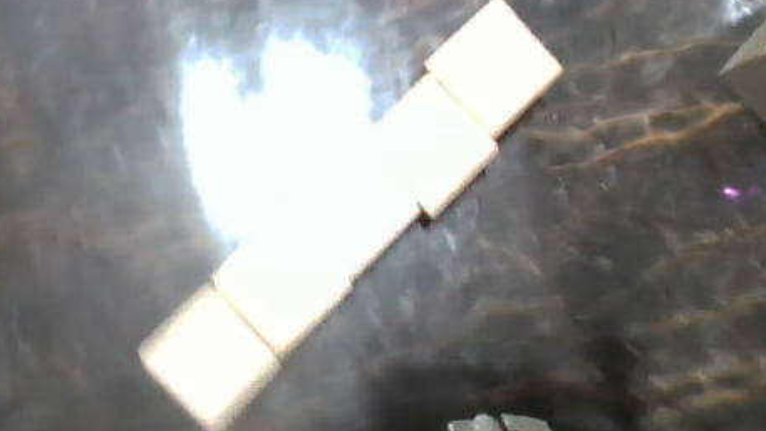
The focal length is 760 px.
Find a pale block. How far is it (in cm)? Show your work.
Position in the image: (495, 66)
Edges: (459, 28), (531, 104)
Size in pixels = sqrt((531 - 459)^2 + (104 - 28)^2) = 105 px
True size: about 5.0 cm
Distance from the camera = focal length * true size / size in pixels = 760 * 5.0 / 105 = 36.2 cm
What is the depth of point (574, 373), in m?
0.428
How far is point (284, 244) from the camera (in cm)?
37.1
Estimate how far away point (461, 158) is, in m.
0.371
